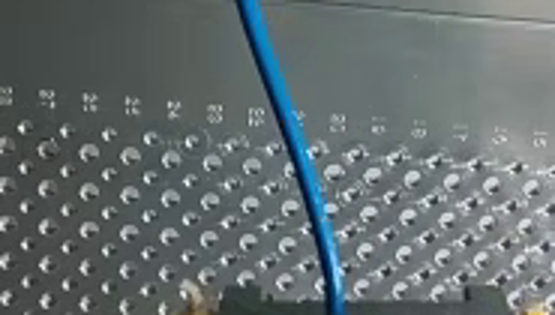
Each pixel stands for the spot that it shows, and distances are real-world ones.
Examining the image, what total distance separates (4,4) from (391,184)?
7.89 inches

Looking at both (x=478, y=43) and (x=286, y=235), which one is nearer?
(x=478, y=43)

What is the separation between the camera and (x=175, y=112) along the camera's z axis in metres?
0.44

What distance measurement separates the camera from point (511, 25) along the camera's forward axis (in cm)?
42.3

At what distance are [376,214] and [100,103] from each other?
14.5 cm

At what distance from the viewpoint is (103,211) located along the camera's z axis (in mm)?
460

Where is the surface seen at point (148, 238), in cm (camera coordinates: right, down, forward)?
(-6.5, 4.1, 46.0)

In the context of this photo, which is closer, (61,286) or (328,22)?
(328,22)

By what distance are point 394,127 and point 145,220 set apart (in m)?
0.13

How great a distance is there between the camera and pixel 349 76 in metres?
0.43

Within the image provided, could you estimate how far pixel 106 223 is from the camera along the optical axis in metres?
0.46

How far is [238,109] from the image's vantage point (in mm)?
441

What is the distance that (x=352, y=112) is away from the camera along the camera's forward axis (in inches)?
17.23

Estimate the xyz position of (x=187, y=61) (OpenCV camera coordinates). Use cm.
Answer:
(-4.2, -4.5, 43.7)

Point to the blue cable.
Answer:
(271,88)

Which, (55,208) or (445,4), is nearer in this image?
(445,4)

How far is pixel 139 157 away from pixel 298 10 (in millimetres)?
106

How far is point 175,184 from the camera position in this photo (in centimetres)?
45.2
